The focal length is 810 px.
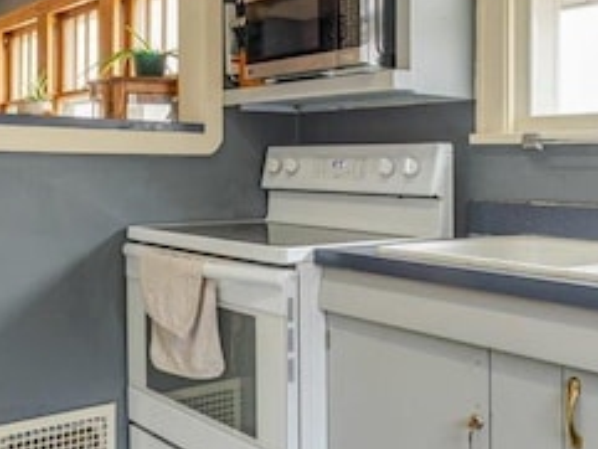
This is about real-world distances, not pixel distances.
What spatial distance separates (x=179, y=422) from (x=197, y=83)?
3.73 feet

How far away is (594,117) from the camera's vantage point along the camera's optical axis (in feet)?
6.99

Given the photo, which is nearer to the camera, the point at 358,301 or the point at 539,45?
the point at 358,301

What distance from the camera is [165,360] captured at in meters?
2.32

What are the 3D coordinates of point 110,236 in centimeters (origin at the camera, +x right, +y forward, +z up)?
(-61, 253, -4)

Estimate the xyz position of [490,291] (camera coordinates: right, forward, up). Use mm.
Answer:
(360, 1607, -128)

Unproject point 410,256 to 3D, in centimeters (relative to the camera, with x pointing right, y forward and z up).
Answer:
(24, 181, -7)

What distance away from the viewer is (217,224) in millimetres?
2718

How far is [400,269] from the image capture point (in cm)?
178

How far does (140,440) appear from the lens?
8.24ft

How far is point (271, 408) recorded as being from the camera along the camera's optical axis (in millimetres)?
1970

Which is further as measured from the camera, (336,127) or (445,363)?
(336,127)

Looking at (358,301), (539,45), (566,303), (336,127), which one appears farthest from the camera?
(336,127)

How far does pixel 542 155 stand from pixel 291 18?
2.71 feet

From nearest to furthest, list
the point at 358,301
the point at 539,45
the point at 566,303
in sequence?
the point at 566,303
the point at 358,301
the point at 539,45

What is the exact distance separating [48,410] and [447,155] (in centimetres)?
141

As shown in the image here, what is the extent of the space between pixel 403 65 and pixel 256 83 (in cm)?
64

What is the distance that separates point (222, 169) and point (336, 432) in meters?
1.13

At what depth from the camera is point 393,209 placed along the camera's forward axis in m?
2.45

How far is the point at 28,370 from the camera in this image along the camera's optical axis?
2.36 m

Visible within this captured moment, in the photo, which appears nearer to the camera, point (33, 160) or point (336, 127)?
point (33, 160)

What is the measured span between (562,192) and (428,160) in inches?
14.8

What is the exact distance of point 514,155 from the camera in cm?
227
